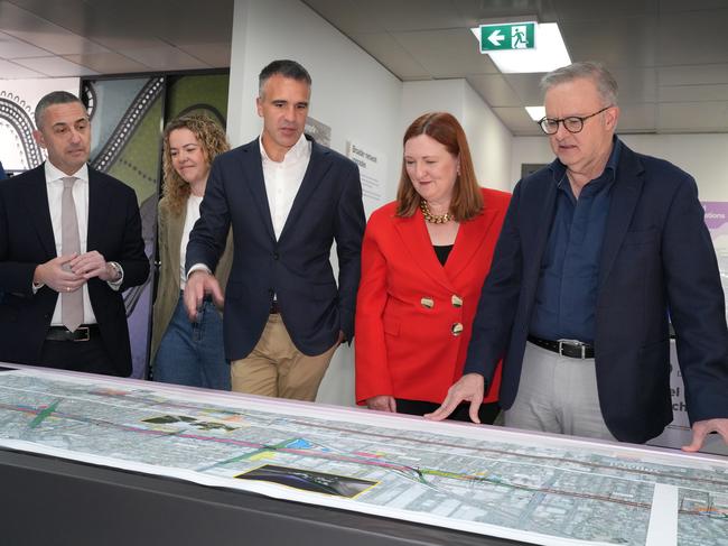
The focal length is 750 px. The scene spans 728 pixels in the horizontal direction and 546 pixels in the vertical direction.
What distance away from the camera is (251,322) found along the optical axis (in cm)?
254

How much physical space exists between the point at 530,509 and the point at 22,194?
2.29 m

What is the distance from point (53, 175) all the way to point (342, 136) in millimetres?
3496

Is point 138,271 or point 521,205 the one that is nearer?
point 521,205

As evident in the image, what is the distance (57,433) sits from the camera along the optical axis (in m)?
1.21

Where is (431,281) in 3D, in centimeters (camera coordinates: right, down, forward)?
(21, 3, 229)

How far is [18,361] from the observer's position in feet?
8.30

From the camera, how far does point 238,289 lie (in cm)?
258

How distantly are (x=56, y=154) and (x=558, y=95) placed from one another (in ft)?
5.96

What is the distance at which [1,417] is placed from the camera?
51.6 inches

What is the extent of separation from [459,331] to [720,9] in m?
3.89

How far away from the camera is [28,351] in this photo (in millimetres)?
2518

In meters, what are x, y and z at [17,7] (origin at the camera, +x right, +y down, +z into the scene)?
(-2.65, -2.03, 5.76)

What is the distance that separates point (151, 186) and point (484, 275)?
5.69 metres

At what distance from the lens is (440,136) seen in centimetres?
235

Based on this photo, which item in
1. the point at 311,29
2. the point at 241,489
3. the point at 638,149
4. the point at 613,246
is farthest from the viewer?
the point at 638,149

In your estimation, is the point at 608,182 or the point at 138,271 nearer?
the point at 608,182

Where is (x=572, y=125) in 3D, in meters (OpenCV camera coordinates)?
(0.53, -0.38, 1.93)

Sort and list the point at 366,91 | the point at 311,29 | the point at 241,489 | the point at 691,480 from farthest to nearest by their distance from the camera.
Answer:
the point at 366,91, the point at 311,29, the point at 691,480, the point at 241,489

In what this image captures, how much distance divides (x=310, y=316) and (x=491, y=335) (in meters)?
0.74

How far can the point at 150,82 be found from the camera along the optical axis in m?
7.50

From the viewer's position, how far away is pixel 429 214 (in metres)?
2.42

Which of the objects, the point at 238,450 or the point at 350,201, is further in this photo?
the point at 350,201
